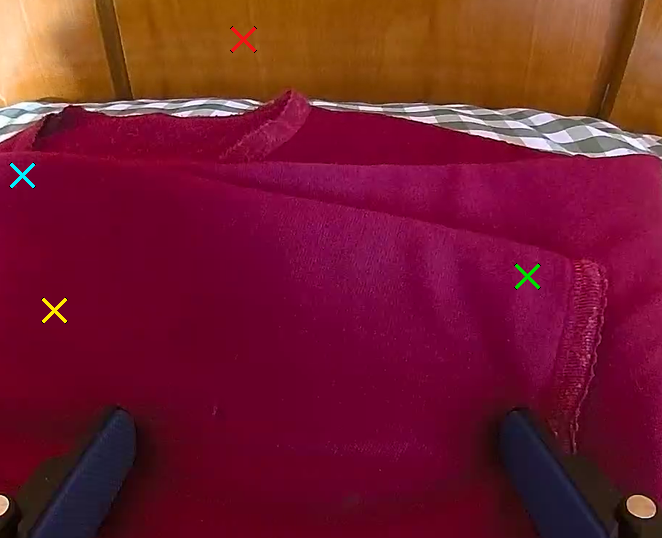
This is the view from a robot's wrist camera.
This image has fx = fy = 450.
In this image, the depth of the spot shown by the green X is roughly 0.115 metres.
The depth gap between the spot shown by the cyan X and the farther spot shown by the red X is 0.161 metres.
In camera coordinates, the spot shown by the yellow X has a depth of 0.118 metres.
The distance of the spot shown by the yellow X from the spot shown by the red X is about 0.258 metres.
